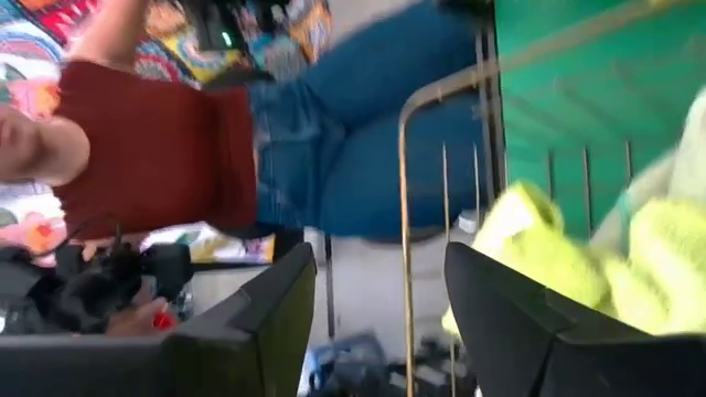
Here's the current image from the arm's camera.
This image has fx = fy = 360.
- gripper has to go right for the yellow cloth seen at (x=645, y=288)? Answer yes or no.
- Yes.
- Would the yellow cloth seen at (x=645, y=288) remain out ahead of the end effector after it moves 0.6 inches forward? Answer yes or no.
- Yes.
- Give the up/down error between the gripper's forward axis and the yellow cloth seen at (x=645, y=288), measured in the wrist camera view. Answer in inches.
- Down 1.5 inches.
